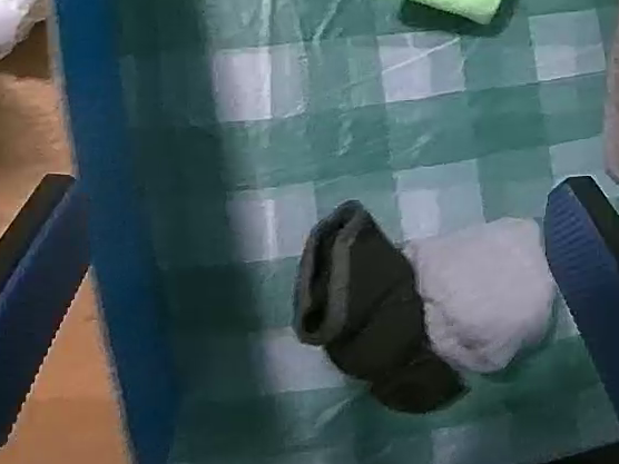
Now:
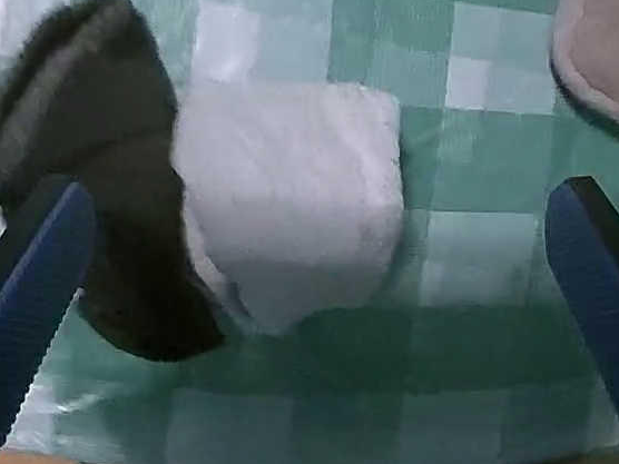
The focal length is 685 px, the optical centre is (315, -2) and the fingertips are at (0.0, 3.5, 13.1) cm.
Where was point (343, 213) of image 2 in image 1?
[522, 293]
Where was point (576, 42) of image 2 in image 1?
out of view
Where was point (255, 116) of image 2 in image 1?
[459, 252]
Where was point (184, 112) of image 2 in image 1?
[418, 262]
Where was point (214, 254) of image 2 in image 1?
[459, 337]
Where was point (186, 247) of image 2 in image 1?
[429, 338]
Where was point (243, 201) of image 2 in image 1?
[468, 302]
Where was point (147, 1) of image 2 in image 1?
[368, 201]
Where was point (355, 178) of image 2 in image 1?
[523, 271]
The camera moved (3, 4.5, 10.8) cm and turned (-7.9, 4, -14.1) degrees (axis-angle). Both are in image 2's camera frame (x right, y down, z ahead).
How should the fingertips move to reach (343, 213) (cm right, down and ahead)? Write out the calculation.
Match in image 1: (522, 293)
Lens distortion: too large to triangulate
Estimated depth ≈ 13.7 cm
Right of the camera ≈ 0.6 cm
Down from the camera ≈ 4.5 cm
From the fingertips = (right, down, depth) − fingertips = (0.6, 4.5, 13.7) − (0.0, 3.5, 13.1) = (0.6, 1.0, 0.6) cm
Would the fingertips close on that exact spot? maybe
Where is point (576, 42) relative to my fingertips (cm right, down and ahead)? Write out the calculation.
Match in image 1: out of view, so can't triangulate
Estimated depth ≈ 18.7 cm
Right of the camera ≈ 7.5 cm
Down from the camera ≈ 1.3 cm
From the fingertips = (right, down, depth) − fingertips = (7.5, 1.3, 18.7) − (0.0, 3.5, 13.1) = (7.5, -2.2, 5.6) cm
Would the fingertips close on that exact spot? no
